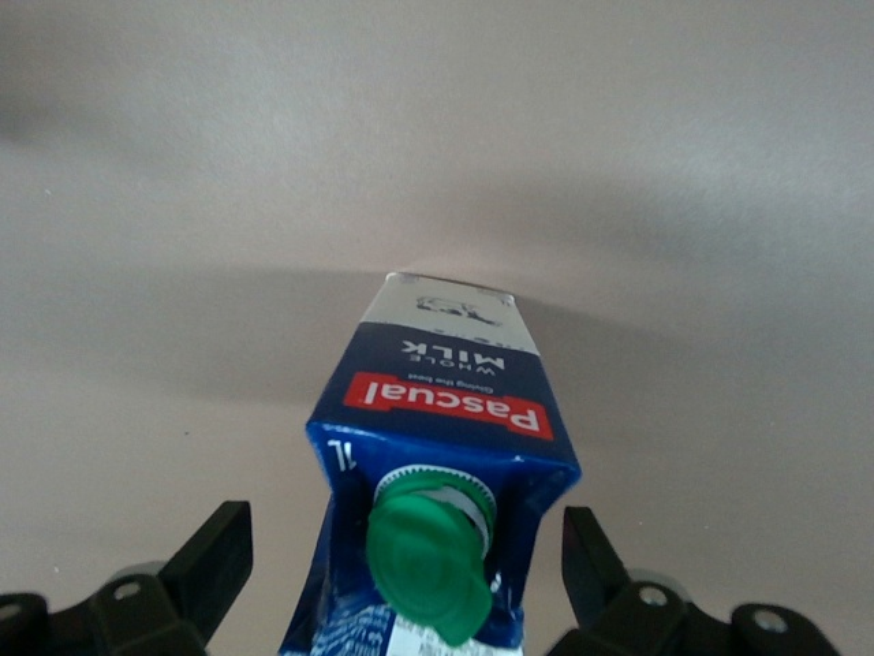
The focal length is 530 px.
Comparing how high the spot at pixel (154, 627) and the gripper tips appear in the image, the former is lower.
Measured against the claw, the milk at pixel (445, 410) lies right.
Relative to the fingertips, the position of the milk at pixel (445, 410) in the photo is higher.
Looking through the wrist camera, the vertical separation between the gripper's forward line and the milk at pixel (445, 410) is 1.7 in up.
